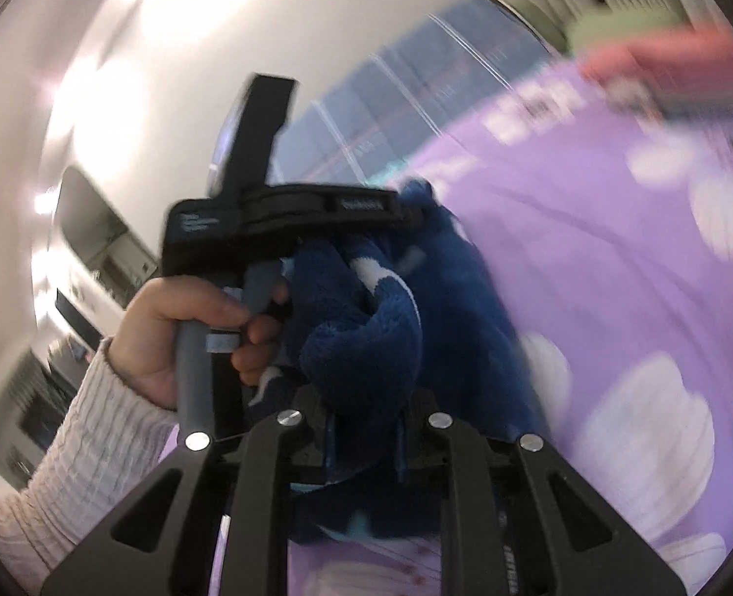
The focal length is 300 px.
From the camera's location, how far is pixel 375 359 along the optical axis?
3.27 inches

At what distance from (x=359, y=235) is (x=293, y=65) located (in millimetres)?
1369

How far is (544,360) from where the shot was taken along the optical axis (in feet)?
0.45

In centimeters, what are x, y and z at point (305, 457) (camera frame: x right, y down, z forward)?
(-1.6, 4.2, 6.9)

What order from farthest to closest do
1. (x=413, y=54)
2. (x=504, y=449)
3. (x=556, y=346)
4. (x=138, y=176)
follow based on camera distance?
(x=138, y=176), (x=413, y=54), (x=556, y=346), (x=504, y=449)

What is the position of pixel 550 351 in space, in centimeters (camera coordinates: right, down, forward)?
(9.8, 3.0, 13.7)

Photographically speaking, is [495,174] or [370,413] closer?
[370,413]

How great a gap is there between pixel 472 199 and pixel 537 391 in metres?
0.22

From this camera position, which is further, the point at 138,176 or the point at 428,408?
the point at 138,176

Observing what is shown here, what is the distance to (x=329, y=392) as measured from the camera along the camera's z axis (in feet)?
0.28

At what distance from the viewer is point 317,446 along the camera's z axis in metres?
0.07

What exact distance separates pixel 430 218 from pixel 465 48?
3.421 feet

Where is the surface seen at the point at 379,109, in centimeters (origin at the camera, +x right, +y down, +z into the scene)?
(4.8, -68.1, 93.4)

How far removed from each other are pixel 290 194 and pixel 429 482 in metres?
0.12

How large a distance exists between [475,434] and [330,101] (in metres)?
1.25

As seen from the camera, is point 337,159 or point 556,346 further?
point 337,159

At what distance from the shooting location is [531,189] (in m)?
0.22

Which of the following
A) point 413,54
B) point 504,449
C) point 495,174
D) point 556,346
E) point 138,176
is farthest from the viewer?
point 138,176

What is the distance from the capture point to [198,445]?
0.212ft

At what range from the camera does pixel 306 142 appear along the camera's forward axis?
106.9 cm

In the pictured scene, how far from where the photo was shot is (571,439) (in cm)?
10.1

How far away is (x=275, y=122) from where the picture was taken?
0.436ft

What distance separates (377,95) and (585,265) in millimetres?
1071
